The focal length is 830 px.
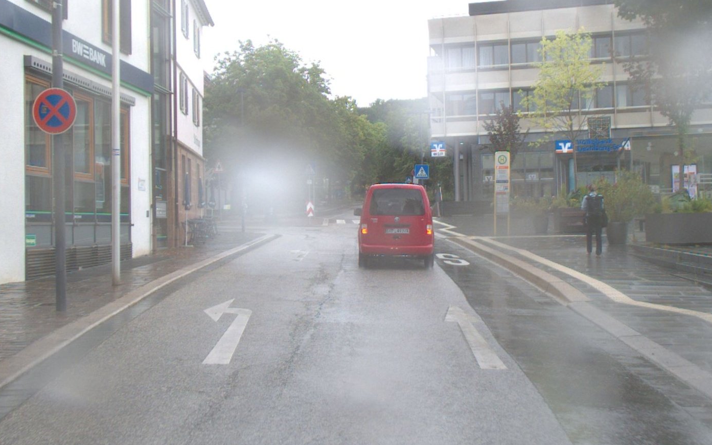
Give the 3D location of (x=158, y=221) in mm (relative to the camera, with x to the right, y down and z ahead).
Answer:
(-6074, -29, 25545)

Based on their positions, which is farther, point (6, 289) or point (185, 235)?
point (185, 235)

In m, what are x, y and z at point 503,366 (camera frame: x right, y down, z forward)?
(1.35, 1.26, 7.59)

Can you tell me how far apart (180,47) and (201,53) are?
600 cm

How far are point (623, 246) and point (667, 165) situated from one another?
5.85 metres

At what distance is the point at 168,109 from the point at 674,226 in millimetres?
14936

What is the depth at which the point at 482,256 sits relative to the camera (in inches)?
891

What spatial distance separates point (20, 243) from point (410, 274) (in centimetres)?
745

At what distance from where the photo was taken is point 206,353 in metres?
8.28

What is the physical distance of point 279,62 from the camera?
61654mm

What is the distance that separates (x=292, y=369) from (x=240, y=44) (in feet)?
184

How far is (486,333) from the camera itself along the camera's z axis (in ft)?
31.2

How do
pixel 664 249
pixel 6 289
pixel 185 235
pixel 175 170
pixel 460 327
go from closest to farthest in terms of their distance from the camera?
1. pixel 460 327
2. pixel 6 289
3. pixel 664 249
4. pixel 175 170
5. pixel 185 235

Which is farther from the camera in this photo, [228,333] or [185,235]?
[185,235]

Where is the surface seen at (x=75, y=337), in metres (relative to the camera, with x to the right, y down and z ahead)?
(-3.02, 1.18, 8.99)

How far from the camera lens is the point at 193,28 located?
3102 centimetres

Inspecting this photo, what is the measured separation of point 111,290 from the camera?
528 inches

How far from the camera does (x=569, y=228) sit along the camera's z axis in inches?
1209

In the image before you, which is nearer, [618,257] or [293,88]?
[618,257]

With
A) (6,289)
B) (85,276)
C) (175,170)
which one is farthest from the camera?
(175,170)

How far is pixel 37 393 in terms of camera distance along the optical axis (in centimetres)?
654

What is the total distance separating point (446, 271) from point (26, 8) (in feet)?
31.8

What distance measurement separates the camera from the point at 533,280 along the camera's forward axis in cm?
1603
